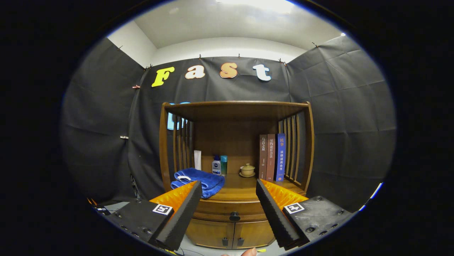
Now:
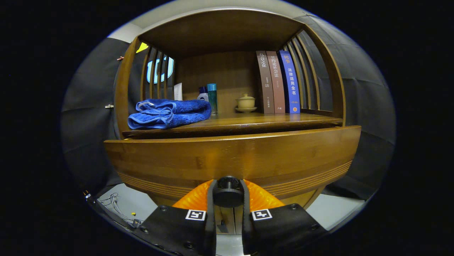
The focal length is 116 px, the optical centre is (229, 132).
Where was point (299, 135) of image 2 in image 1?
hidden
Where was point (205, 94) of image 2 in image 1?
[219, 162]
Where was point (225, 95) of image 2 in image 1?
[232, 161]
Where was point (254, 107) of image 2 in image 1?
[252, 174]
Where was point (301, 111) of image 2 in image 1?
[284, 178]
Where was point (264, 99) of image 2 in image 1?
[260, 173]
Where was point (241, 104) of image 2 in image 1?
[243, 172]
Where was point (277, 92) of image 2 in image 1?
[269, 168]
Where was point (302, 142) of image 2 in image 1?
hidden
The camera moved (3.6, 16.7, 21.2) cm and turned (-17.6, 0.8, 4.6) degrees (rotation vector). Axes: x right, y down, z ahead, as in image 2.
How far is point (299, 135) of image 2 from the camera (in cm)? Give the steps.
Same point in image 1: hidden, so can't triangulate
Depth ≈ 13.5 cm
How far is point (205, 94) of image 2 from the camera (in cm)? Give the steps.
Same point in image 1: (219, 162)
Lens distortion: too large to triangulate
Depth ≈ 44.6 cm
